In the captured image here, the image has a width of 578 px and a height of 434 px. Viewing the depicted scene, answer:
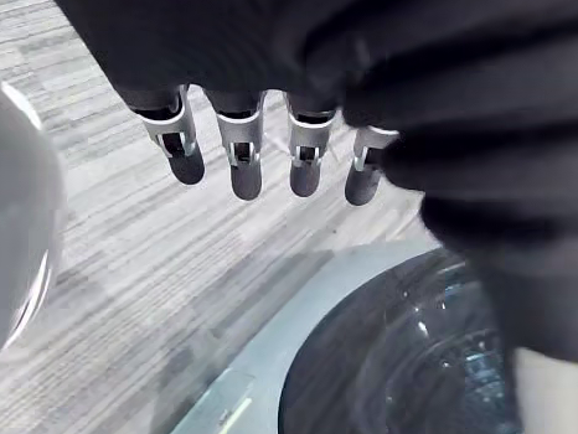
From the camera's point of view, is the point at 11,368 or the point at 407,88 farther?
the point at 11,368

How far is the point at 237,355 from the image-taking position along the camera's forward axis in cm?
76.7

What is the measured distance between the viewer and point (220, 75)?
98 millimetres

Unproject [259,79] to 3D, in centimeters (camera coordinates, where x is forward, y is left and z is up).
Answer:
(9.6, 0.7, 3.4)

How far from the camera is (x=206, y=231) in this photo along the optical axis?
76.1 centimetres

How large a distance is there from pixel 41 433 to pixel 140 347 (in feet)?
0.576

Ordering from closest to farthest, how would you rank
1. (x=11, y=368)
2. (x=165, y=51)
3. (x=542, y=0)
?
(x=542, y=0) < (x=165, y=51) < (x=11, y=368)

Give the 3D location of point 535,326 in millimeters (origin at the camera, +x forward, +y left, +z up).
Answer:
(86, -59, -26)

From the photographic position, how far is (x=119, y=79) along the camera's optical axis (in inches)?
4.10

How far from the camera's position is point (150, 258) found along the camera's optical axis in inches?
27.83

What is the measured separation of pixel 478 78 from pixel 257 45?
0.159ft

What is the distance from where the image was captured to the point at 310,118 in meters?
0.150

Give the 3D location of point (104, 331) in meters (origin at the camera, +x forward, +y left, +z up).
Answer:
(0.660, 0.309, -0.194)

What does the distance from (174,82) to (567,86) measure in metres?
0.090

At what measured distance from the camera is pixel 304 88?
0.092 meters

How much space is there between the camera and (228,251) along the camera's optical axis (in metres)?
0.778

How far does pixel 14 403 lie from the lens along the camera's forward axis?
59.5 cm

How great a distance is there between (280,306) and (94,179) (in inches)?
17.01

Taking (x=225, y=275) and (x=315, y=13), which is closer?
(x=315, y=13)

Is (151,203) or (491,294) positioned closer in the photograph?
(491,294)

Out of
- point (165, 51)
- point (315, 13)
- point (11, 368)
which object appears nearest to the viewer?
point (315, 13)

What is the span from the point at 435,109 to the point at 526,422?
102mm
